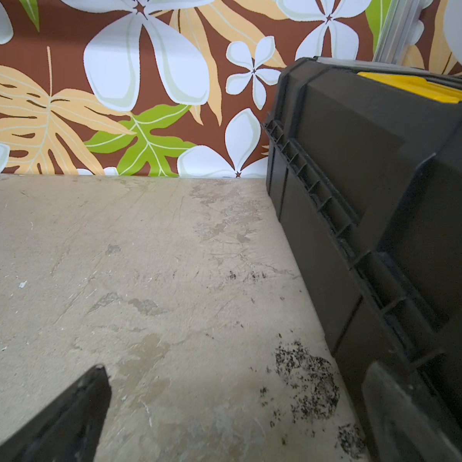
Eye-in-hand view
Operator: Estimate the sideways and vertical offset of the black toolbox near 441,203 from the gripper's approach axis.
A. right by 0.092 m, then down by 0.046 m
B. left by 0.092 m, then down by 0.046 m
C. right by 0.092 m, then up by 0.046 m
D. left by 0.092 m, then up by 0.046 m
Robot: C
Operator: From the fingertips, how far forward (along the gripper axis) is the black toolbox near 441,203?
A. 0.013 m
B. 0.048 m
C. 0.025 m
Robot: B
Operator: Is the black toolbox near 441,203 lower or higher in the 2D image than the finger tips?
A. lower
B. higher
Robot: B
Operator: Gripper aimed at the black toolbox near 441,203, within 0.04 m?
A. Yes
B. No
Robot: B
